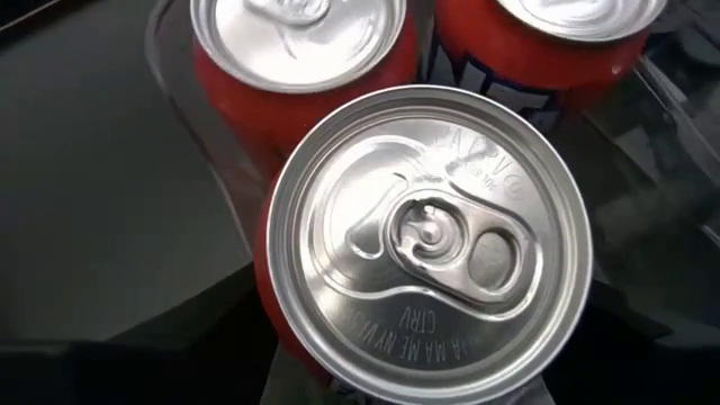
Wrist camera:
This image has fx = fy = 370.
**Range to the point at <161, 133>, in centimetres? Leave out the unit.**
21

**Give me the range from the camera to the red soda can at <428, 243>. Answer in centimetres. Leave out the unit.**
6

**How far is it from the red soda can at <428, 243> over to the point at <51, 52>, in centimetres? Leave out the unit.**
28

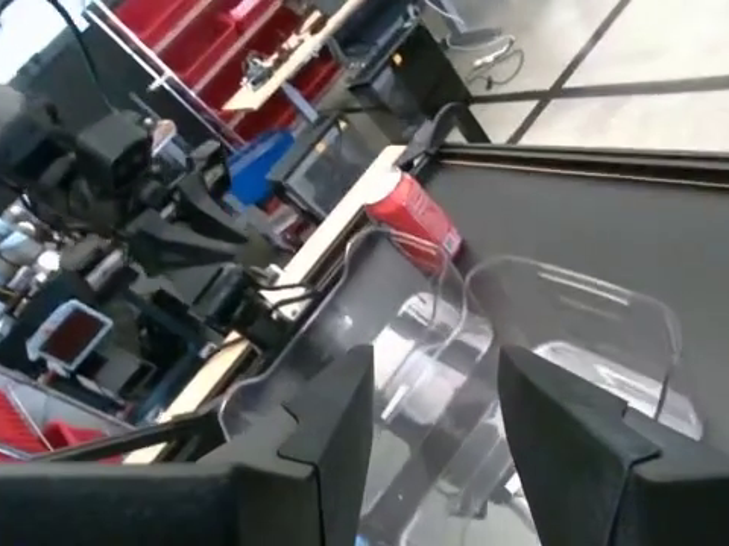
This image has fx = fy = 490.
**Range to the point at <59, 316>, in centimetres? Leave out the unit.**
242

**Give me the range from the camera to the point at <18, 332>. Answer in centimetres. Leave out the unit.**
238

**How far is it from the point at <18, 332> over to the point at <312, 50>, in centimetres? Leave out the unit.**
206

